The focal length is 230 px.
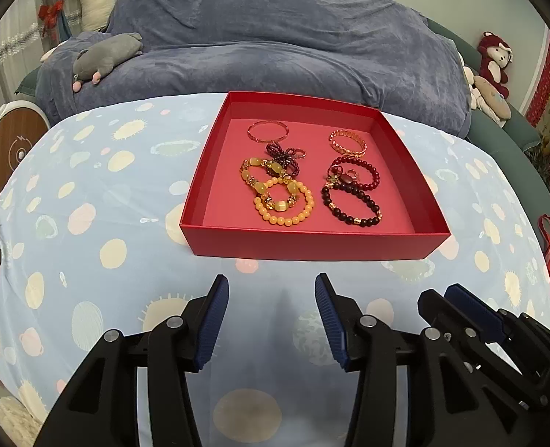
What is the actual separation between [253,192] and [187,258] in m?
0.100

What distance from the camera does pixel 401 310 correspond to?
0.178m

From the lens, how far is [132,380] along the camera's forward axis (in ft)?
0.184

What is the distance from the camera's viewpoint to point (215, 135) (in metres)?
0.241

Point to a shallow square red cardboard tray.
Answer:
[314,244]

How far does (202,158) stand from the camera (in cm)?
19.9

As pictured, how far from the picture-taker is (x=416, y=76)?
771 mm

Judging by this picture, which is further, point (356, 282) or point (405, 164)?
point (405, 164)

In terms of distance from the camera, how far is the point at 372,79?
0.726m

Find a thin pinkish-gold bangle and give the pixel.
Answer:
(268, 131)

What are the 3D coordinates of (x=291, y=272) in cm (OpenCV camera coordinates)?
(1.4, 4.2, 19.4)

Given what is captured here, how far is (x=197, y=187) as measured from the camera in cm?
19.1

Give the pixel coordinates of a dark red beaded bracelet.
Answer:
[358,172]

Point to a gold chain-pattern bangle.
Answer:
(348,143)

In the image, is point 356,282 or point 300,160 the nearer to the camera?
point 356,282

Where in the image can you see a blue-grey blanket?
(270, 48)

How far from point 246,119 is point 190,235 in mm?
239

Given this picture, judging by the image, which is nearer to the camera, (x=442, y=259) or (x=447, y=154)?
(x=442, y=259)

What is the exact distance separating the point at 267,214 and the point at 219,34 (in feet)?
3.874

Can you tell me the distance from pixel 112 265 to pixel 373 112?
0.411m

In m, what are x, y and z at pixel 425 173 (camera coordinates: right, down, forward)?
(0.245, -0.080, 0.302)

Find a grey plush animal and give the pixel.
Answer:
(106, 57)

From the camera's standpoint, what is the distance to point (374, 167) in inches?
10.93
